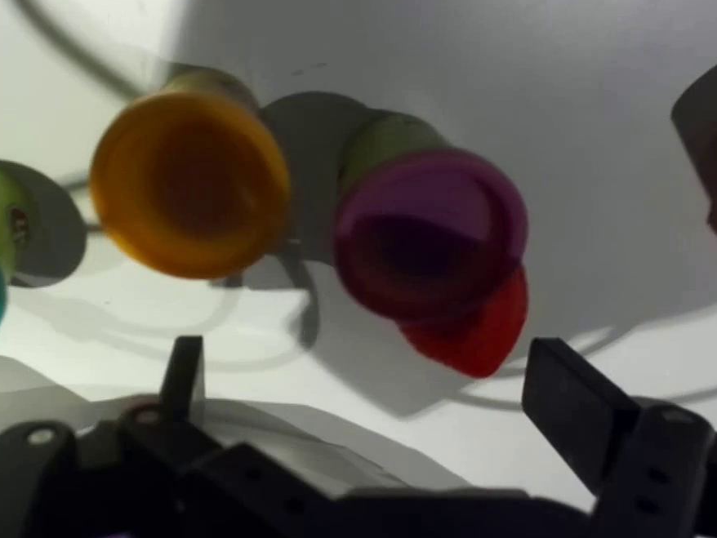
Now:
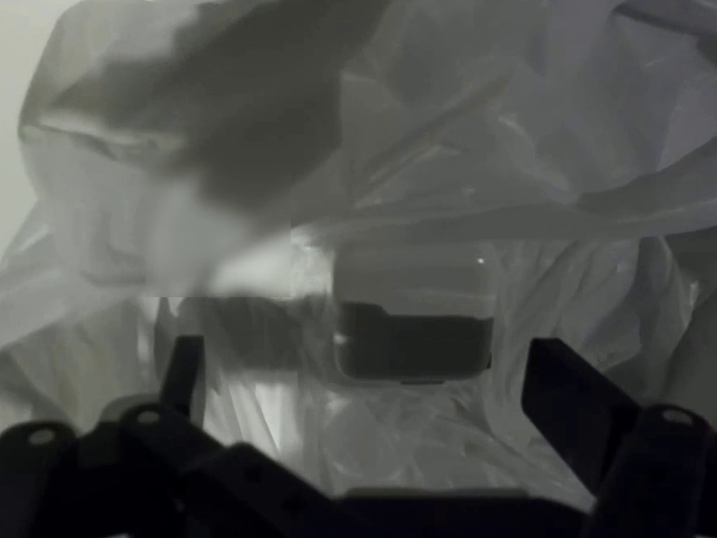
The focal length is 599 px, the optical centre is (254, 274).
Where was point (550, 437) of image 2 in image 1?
on the gripper
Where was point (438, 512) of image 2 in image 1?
on the gripper
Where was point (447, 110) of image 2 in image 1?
hidden
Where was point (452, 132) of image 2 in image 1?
hidden
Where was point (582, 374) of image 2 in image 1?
on the gripper
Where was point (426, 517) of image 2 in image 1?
on the gripper
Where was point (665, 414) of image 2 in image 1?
on the gripper
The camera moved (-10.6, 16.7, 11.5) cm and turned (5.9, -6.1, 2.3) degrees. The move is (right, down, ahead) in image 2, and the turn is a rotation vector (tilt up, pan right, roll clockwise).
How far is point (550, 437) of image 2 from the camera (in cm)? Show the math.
Match in image 1: it moves with the camera, so can't triangulate
Depth ≈ 14.6 cm
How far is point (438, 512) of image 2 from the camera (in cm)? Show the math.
Match in image 1: it moves with the camera, so can't triangulate
Depth ≈ 9.2 cm
